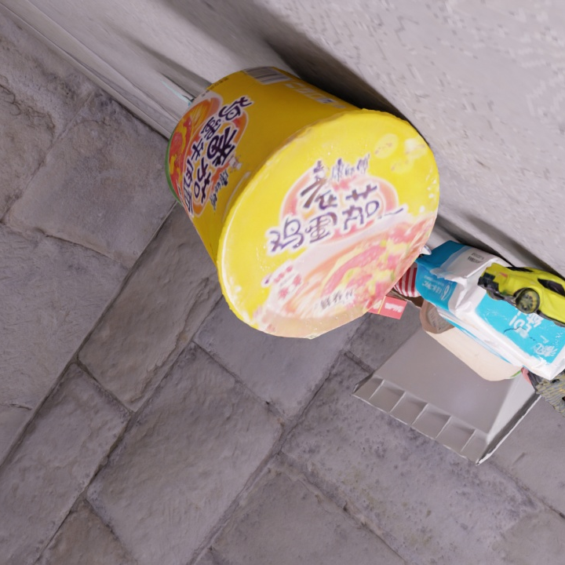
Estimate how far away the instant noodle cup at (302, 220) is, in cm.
42.0
